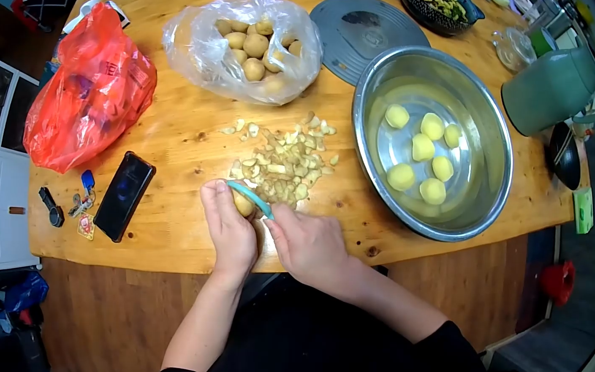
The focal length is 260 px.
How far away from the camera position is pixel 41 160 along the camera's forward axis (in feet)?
1.038

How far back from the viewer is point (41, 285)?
1022 mm

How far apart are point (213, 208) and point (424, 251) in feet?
1.160

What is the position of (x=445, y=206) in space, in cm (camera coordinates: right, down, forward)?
(27.0, 3.1, 41.6)

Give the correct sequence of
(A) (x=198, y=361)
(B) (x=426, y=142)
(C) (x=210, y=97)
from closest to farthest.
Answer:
(A) (x=198, y=361), (B) (x=426, y=142), (C) (x=210, y=97)

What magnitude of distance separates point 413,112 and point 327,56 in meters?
0.190

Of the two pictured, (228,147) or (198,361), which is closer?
(198,361)

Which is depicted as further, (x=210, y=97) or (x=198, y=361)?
(x=210, y=97)

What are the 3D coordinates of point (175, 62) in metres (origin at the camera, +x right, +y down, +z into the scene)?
(-0.163, -0.178, 0.307)

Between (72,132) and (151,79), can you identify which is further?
(151,79)

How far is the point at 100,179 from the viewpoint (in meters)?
0.423

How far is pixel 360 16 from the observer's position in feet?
1.580

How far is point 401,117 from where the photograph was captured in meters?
0.409

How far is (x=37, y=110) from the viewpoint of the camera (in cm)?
27.9

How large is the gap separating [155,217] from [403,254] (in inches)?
17.50

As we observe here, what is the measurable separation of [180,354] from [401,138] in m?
0.512

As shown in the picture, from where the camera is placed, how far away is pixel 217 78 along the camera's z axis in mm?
397

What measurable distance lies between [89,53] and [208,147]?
0.286 m

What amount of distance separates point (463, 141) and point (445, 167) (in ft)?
0.278

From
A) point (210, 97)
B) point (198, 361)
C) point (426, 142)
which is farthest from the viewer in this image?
point (210, 97)

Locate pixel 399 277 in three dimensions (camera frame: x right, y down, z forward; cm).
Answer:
(52.8, 43.9, 117.9)

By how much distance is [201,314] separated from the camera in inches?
12.95

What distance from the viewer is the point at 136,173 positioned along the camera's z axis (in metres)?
0.424
